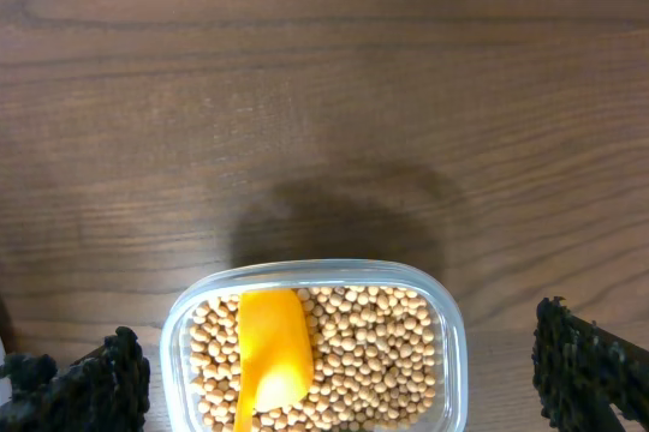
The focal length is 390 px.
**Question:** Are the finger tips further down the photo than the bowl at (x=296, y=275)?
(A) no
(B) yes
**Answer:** (B)

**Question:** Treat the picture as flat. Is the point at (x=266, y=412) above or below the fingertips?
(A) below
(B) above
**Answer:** (A)

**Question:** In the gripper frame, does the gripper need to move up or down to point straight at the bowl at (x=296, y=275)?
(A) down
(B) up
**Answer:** (A)

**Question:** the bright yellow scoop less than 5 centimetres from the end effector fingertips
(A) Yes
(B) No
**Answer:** (B)

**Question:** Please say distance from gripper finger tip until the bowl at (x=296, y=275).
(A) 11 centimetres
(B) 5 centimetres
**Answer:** (A)

